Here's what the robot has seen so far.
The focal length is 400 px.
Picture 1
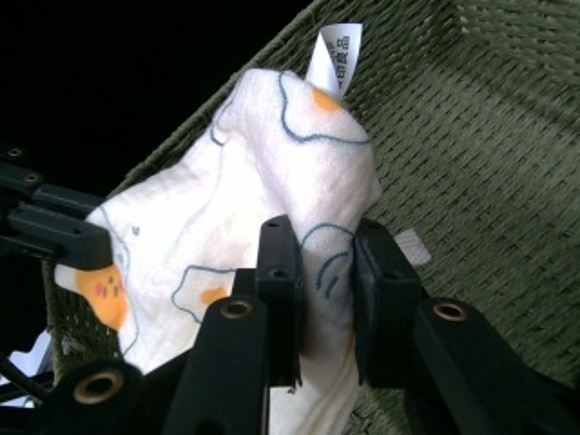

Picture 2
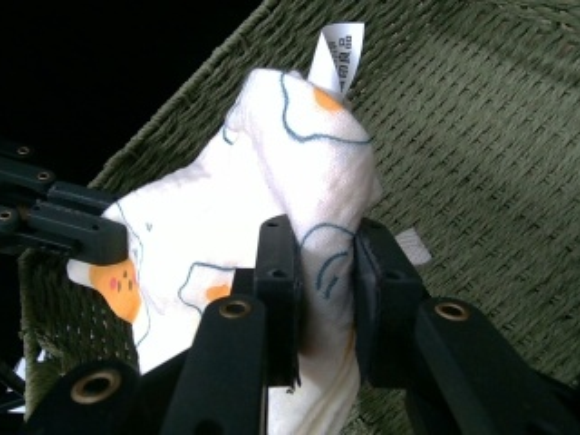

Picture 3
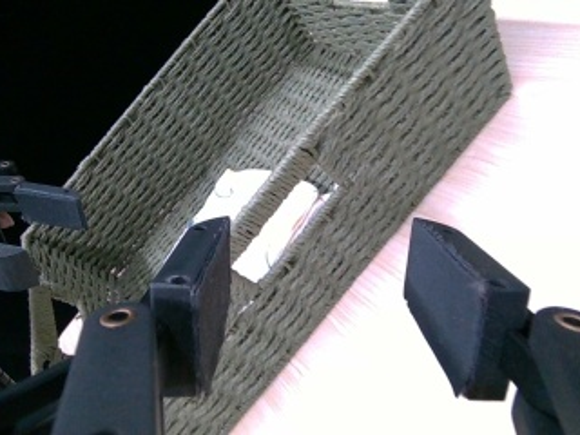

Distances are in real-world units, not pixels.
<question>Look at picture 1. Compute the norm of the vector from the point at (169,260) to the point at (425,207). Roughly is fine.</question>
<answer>About 22 cm, straight-line.</answer>
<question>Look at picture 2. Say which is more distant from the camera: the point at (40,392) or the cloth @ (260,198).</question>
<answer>I think the point at (40,392).</answer>
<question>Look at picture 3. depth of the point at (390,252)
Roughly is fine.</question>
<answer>I'd estimate 29 cm.</answer>
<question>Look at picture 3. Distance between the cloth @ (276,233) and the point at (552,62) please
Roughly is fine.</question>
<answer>Close to 25 cm.</answer>
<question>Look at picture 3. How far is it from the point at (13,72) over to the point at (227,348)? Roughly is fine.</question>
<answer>It comes to 84 cm.</answer>
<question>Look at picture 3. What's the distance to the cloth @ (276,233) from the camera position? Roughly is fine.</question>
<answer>34 cm or so.</answer>
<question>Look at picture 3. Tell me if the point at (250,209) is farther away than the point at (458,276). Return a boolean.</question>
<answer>true</answer>
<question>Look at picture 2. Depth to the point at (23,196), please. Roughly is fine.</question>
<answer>18 cm.</answer>
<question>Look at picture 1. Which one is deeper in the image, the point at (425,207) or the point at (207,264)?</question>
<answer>The point at (425,207) is the farther one.</answer>
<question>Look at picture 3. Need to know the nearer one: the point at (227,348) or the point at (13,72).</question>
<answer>The point at (227,348) is closest.</answer>
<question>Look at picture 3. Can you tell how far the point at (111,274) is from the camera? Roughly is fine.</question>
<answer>It's 46 cm away.</answer>
